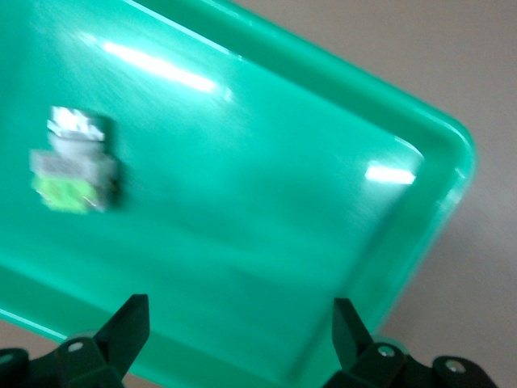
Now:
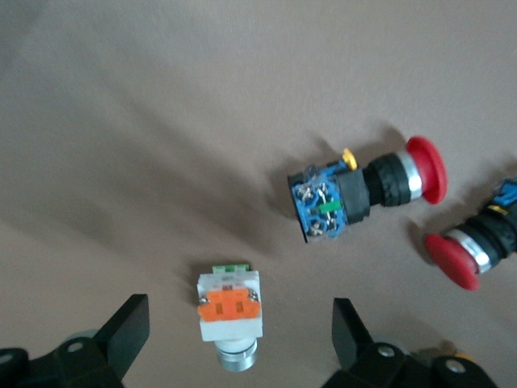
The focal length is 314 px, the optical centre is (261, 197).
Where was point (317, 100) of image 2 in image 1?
out of view
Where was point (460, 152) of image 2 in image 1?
out of view
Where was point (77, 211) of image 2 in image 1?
out of view
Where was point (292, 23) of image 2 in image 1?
out of view
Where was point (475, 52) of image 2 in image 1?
out of view
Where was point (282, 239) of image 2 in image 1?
out of view
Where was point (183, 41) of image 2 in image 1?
[484, 352]
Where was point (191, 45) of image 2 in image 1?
[490, 353]
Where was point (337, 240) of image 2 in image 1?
out of view
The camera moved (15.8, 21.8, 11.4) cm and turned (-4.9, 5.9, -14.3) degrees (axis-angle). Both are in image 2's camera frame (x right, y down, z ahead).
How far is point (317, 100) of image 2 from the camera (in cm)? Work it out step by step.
Same point in image 1: out of view, so can't triangulate
Depth ≈ 17.2 cm
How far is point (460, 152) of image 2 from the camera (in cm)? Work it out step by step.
Same point in image 1: out of view, so can't triangulate
Depth ≈ 18.4 cm
